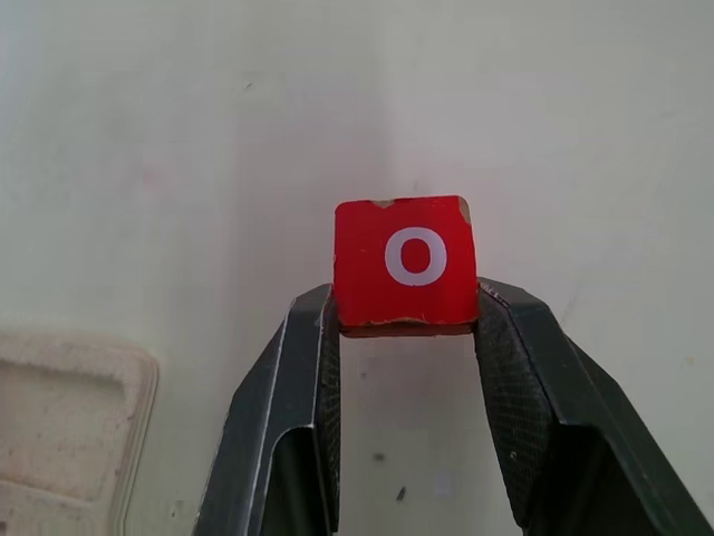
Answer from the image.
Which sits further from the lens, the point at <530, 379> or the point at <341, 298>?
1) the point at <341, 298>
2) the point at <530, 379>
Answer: 1)
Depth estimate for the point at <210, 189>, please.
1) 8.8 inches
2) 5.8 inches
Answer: 2)
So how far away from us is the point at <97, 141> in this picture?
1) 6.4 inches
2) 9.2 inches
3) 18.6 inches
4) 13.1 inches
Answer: 1)
